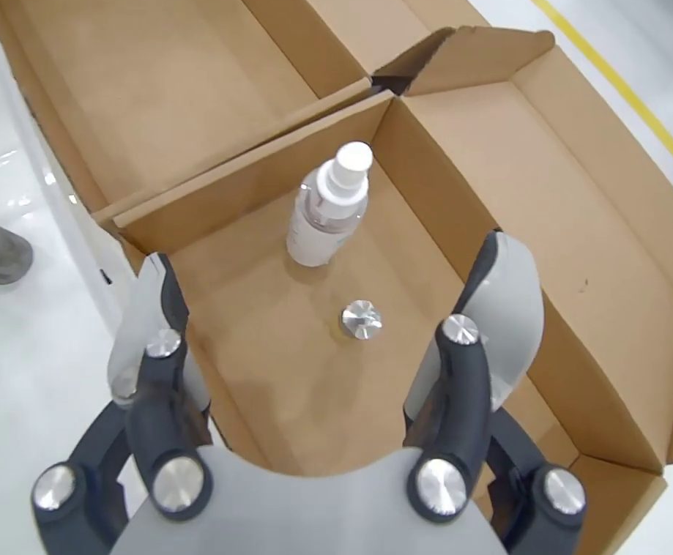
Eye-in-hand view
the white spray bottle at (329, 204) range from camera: 17.0 cm.
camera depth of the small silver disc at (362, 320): 24.8 cm.
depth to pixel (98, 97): 26.7 cm.
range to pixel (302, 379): 25.9 cm.
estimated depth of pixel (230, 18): 30.5 cm.
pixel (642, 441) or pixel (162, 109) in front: Pixel (642, 441).
